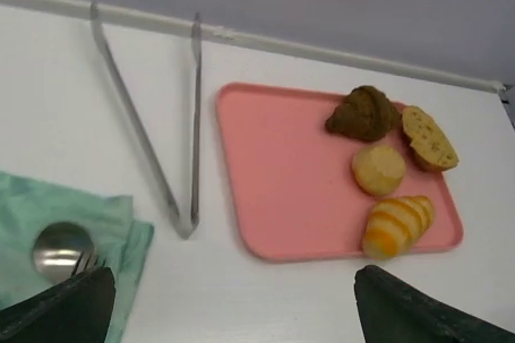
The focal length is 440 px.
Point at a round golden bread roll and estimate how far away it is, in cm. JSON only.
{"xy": [377, 164], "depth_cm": 50.5}
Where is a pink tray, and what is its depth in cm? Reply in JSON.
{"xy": [301, 206], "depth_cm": 48.7}
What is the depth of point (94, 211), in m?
0.378
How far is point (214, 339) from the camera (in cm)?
39.2
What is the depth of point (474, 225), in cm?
58.7
